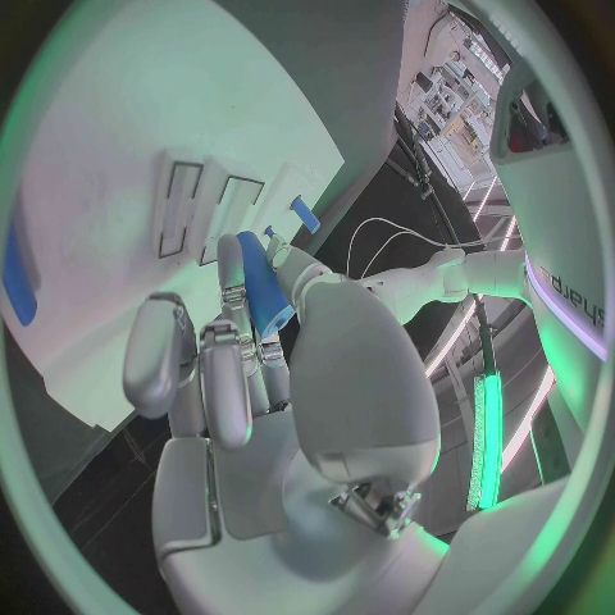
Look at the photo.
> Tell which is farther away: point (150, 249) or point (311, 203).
Point (311, 203).
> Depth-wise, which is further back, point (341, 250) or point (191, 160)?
Point (341, 250).
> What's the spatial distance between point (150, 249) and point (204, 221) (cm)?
Approx. 4.3 centimetres.
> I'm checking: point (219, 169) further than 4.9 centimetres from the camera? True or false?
True.
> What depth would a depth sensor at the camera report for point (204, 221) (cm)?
Approx. 10.1 centimetres.
